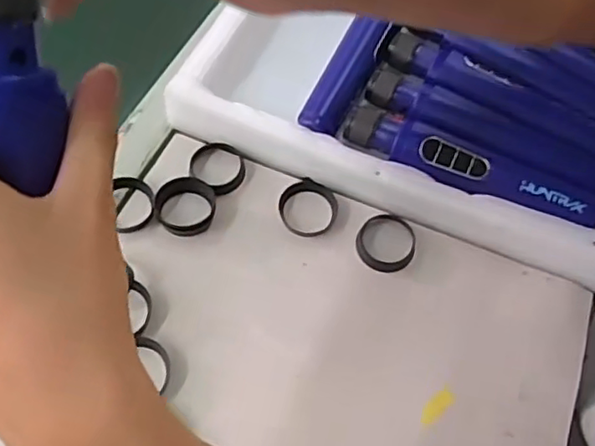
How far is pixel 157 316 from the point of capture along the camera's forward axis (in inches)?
16.79

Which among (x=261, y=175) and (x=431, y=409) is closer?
(x=431, y=409)

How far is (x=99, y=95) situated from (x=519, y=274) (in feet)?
1.11

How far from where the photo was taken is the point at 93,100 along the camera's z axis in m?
0.23

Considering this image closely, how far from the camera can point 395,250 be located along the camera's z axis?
456 millimetres

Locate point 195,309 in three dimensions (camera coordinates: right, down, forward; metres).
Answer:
(-0.070, 0.059, 0.431)

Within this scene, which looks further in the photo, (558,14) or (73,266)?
(558,14)

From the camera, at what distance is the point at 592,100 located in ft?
1.61

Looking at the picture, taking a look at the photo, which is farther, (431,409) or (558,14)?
(431,409)

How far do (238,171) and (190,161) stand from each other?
3.8 cm

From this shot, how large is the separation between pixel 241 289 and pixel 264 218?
0.06 m

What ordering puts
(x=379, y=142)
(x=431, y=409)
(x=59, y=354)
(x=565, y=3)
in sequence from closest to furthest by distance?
(x=59, y=354) < (x=565, y=3) < (x=431, y=409) < (x=379, y=142)

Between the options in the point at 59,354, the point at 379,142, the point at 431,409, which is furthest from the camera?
the point at 379,142

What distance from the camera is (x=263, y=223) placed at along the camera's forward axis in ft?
1.53

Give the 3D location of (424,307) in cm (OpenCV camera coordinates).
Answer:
(9.1, 6.1, 44.9)

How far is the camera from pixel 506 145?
461mm

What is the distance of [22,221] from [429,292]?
0.32m

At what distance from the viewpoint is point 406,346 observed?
1.426ft

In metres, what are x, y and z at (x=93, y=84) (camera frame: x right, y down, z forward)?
(-0.076, -0.052, 0.235)

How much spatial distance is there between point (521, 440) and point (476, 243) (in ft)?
0.46

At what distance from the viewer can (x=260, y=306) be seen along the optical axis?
437 mm

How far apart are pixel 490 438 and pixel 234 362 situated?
6.79 inches

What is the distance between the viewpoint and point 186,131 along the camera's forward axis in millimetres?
502
